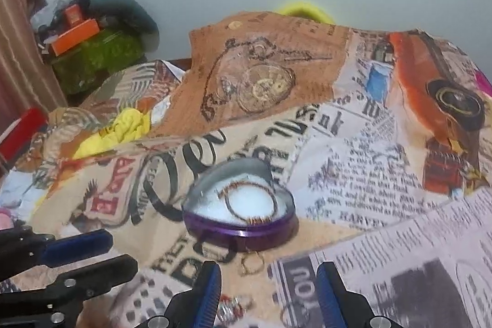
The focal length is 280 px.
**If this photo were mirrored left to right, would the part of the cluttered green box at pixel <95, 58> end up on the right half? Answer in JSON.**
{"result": "yes"}

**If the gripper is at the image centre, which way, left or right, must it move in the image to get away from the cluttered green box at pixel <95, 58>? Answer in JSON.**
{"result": "right"}

